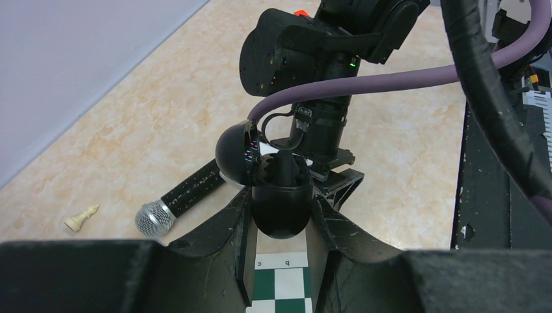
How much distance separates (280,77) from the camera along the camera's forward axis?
0.228 metres

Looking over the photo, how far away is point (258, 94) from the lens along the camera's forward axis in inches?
9.43

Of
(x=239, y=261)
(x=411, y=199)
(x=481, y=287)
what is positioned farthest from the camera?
(x=411, y=199)

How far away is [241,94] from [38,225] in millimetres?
408

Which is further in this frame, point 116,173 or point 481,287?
point 116,173

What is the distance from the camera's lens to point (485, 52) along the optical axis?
71mm

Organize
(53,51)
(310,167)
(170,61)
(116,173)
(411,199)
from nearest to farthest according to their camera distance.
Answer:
(310,167) < (411,199) < (116,173) < (53,51) < (170,61)

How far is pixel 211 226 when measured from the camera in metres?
0.089

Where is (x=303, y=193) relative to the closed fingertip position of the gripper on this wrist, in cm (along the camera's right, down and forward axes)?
(0.8, -0.6, -4.7)

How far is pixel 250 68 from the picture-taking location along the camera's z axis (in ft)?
0.801

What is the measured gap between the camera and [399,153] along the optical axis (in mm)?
462

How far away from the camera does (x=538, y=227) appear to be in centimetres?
36.9

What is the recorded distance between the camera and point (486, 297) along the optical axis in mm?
30

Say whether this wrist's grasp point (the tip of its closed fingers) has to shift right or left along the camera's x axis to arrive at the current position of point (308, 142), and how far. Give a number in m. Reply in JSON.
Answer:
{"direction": "right", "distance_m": 0.029}

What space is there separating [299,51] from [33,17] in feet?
1.781

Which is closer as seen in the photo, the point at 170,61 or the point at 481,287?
the point at 481,287

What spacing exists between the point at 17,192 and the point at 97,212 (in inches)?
6.70

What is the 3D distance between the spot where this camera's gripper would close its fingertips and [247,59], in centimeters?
14.5

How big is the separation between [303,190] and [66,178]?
548 millimetres

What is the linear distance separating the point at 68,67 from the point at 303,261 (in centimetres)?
59.1

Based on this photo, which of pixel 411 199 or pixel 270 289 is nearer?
pixel 270 289

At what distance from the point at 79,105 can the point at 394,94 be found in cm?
65.5

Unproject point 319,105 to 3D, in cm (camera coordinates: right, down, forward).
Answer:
(3.8, -5.0, 28.0)

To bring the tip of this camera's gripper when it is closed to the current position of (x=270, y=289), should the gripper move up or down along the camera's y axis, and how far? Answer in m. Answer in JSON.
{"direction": "down", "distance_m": 0.150}

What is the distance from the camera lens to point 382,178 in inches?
17.25

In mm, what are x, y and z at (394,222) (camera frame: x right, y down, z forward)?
(162, 92, 396)

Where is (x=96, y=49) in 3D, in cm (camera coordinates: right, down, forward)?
(-39.9, -23.3, 60.4)
